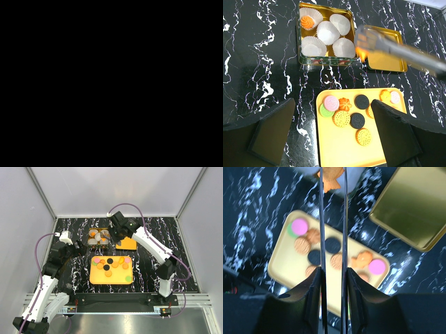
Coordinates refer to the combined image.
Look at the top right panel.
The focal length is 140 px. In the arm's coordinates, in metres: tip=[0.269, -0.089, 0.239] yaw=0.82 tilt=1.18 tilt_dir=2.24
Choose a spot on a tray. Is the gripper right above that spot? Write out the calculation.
Tray: pixel (338, 146)
Where the gripper would land: (304, 115)
Offset right in the image ≈ 0.094 m
Offset up in the image ≈ -0.079 m
Image right, in the arm's axes = (cos(yaw), sin(yaw)) = (cos(0.82), sin(0.82)) = (0.682, 0.731)
Image up, in the arm's axes = (-sin(yaw), cos(yaw)) = (-0.731, 0.682)
Move = offset right × image right + offset up × image up = 0.094 × (0.682, 0.731) + (-0.079) × (-0.731, 0.682) = (0.122, 0.015) m
Goal = tip + move = (0.269, -0.089) + (0.122, 0.015) = (0.391, -0.074) m
Distance to move = √(0.122² + 0.015²) = 0.123 m
Lined up (within 0.02 m)? 0.123 ≥ 0.02, so no
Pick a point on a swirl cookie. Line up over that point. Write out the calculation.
Swirl cookie: pixel (307, 21)
Where the gripper would land: (304, 115)
Offset right in the image ≈ -0.015 m (measured parallel to the ground, though from here the point appears right of the landing spot)
Offset up in the image ≈ 0.277 m
Image right, in the arm's axes = (cos(yaw), sin(yaw)) = (cos(0.82), sin(0.82)) = (0.682, 0.731)
Image up, in the arm's axes = (-sin(yaw), cos(yaw)) = (-0.731, 0.682)
Move = offset right × image right + offset up × image up = -0.015 × (0.682, 0.731) + 0.277 × (-0.731, 0.682) = (-0.213, 0.178) m
Goal = tip + move = (0.269, -0.089) + (-0.213, 0.178) = (0.056, 0.089) m
Distance to move = √((-0.213)² + 0.178²) = 0.278 m
Already lined up (within 0.02 m)? 0.278 ≥ 0.02, so no
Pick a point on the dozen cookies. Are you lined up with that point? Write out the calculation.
Dozen cookies: pixel (342, 118)
Where the gripper would land: (304, 115)
Offset right in the image ≈ 0.100 m
Offset up in the image ≈ -0.006 m
Image right, in the arm's axes = (cos(yaw), sin(yaw)) = (cos(0.82), sin(0.82)) = (0.682, 0.731)
Image up, in the arm's axes = (-sin(yaw), cos(yaw)) = (-0.731, 0.682)
Move = offset right × image right + offset up × image up = 0.100 × (0.682, 0.731) + (-0.006) × (-0.731, 0.682) = (0.073, 0.069) m
Goal = tip + move = (0.269, -0.089) + (0.073, 0.069) = (0.342, -0.020) m
Distance to move = √(0.073² + 0.069²) = 0.100 m
Lined up (within 0.02 m)? 0.100 ≥ 0.02, so no
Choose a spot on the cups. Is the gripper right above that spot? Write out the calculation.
Cups: pixel (327, 33)
Where the gripper would land: (304, 115)
Offset right in the image ≈ 0.048 m
Offset up in the image ≈ 0.246 m
Image right, in the arm's axes = (cos(yaw), sin(yaw)) = (cos(0.82), sin(0.82)) = (0.682, 0.731)
Image up, in the arm's axes = (-sin(yaw), cos(yaw)) = (-0.731, 0.682)
Move = offset right × image right + offset up × image up = 0.048 × (0.682, 0.731) + 0.246 × (-0.731, 0.682) = (-0.147, 0.203) m
Goal = tip + move = (0.269, -0.089) + (-0.147, 0.203) = (0.122, 0.114) m
Distance to move = √((-0.147)² + 0.203²) = 0.251 m
Lined up (within 0.02 m)? 0.251 ≥ 0.02, so no
